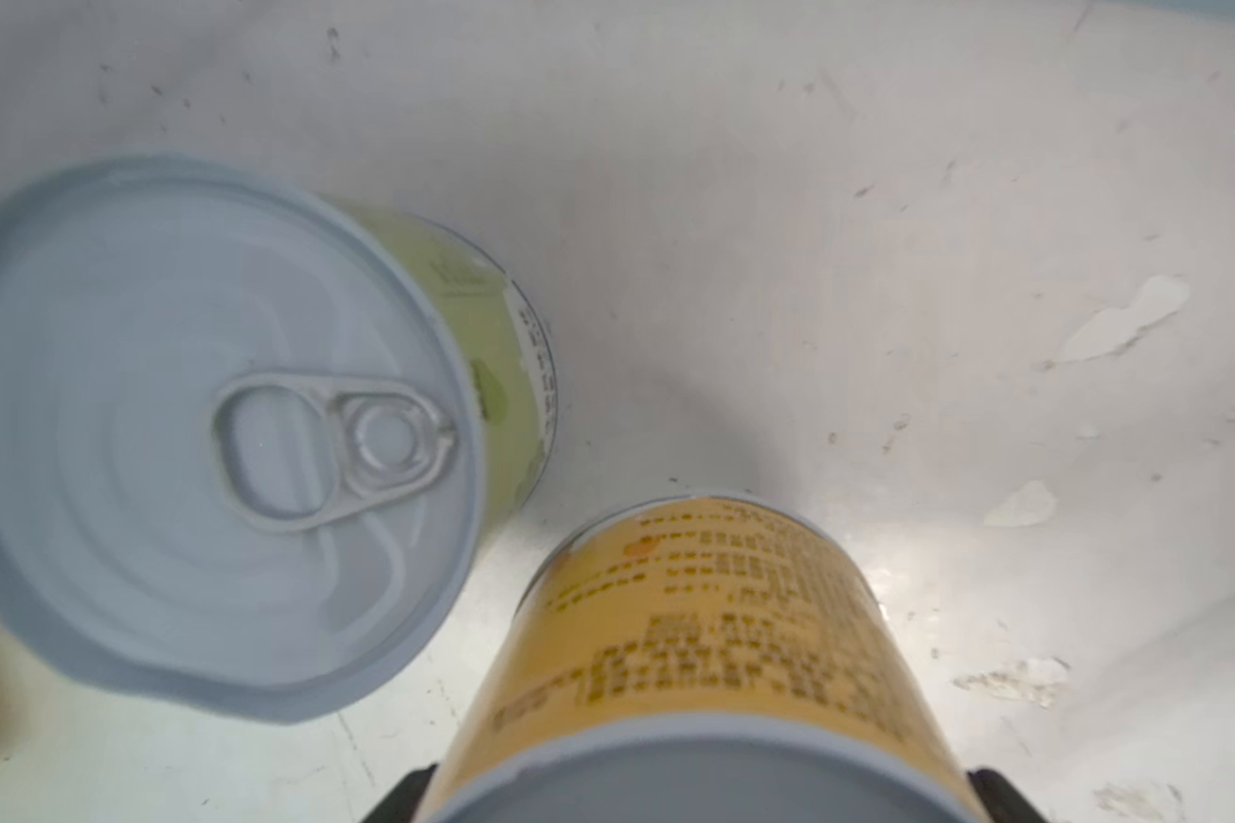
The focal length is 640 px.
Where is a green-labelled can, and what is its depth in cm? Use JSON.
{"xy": [193, 438], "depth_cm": 8.7}
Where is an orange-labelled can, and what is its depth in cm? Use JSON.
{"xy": [705, 636], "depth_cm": 7.2}
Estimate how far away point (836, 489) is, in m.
0.16
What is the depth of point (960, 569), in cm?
16.3
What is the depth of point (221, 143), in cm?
13.2
